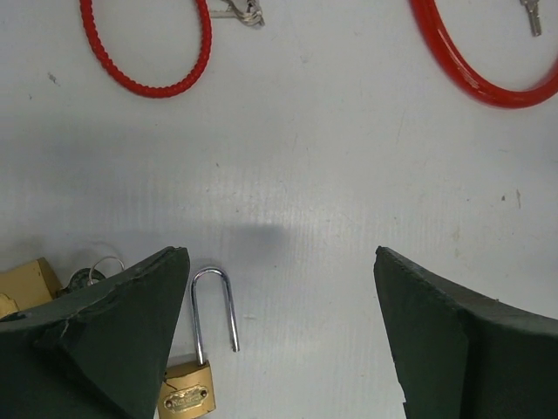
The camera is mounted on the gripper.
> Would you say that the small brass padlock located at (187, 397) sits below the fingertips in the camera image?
Yes.
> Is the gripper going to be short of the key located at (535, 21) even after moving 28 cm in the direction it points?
no
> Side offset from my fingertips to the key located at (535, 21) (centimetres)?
About 19.5 cm to the right.
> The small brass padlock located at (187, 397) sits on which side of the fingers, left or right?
The small brass padlock located at (187, 397)? left.
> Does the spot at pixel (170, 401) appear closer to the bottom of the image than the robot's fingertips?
Yes.
